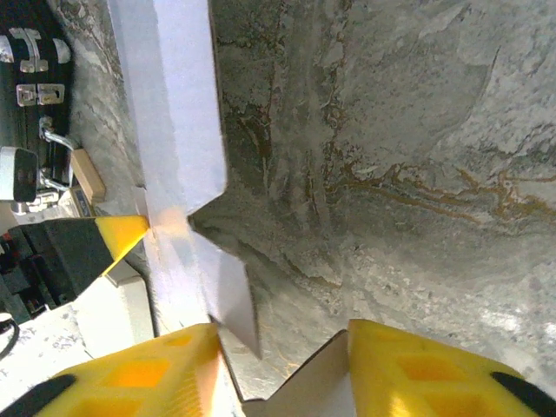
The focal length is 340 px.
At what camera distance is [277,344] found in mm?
228

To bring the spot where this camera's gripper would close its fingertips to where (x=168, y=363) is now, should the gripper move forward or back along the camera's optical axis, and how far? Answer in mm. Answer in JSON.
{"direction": "back", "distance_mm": 23}

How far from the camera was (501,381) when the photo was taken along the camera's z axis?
0.060 meters

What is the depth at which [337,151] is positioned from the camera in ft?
0.501

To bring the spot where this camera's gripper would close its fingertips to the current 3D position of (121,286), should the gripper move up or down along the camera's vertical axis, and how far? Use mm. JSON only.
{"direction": "down", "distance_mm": 45}

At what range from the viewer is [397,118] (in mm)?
129

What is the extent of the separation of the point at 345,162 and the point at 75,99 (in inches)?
13.77

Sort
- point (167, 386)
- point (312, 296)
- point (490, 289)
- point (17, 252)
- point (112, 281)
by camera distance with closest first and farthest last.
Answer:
point (167, 386) → point (490, 289) → point (312, 296) → point (17, 252) → point (112, 281)

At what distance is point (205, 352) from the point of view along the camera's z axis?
0.080m

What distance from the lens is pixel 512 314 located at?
0.394 ft

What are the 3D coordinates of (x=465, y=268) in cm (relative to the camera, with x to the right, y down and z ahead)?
(7.0, 2.2, 12.7)

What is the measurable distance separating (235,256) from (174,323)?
161 millimetres

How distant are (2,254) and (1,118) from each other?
0.631 feet

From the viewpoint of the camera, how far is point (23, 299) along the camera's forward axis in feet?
0.752

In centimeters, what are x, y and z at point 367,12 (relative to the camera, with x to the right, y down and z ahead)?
(3.3, -7.4, 12.6)

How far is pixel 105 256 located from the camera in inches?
10.07

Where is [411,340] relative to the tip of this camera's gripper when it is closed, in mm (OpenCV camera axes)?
(29, -6, -17)

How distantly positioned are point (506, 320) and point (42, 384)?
0.140 meters

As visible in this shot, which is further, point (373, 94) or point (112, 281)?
point (112, 281)

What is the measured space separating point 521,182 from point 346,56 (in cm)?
7.9

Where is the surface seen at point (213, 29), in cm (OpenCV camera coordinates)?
(-3.6, -9.7, 18.2)

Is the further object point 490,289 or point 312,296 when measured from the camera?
point 312,296

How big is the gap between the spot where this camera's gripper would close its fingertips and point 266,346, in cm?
15.8

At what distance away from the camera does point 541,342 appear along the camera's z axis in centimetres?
11.6

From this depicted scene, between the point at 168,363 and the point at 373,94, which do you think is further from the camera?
the point at 373,94

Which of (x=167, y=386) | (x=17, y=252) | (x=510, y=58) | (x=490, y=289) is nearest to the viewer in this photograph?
(x=167, y=386)

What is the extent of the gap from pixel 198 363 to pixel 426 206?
10.0 cm
